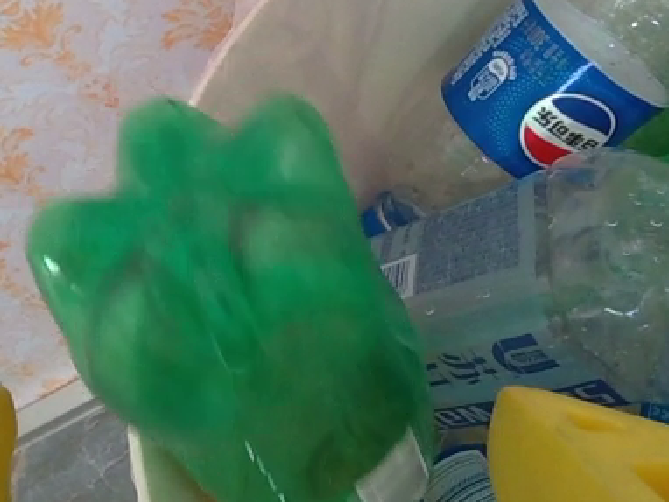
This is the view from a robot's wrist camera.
Q: For this image, determine the depth of the cream-white bin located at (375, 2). [m]
A: ~0.197 metres
Q: In the camera's picture, would you move the gripper up or down to point at the cream-white bin?
A: up
Q: How much left-right adjustment before the fingers are lined up with the cream-white bin? [m]
A: right 0.035 metres
